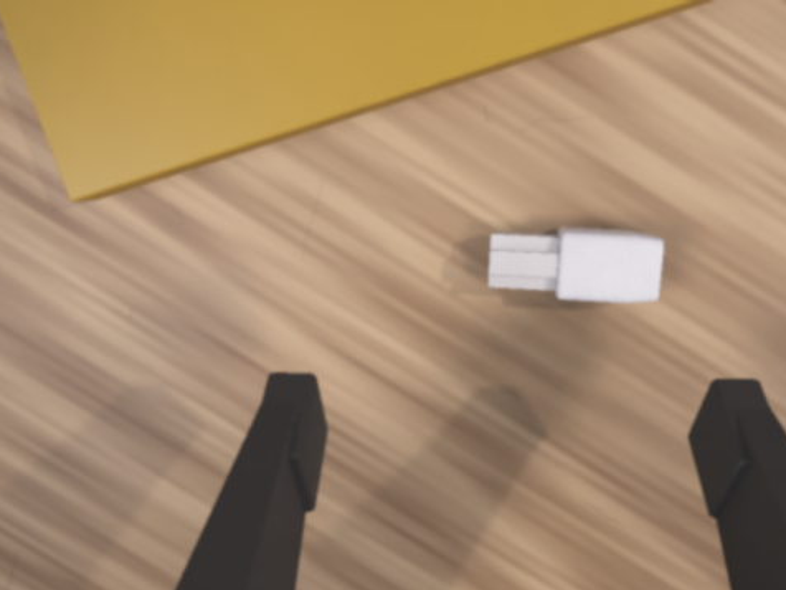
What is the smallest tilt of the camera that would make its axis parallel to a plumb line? approx. 14°
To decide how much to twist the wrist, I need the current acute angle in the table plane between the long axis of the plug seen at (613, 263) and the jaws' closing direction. approx. 2°
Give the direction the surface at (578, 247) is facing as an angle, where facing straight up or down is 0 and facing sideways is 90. approx. 2°
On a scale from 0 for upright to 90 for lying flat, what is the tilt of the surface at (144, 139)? approx. 90°
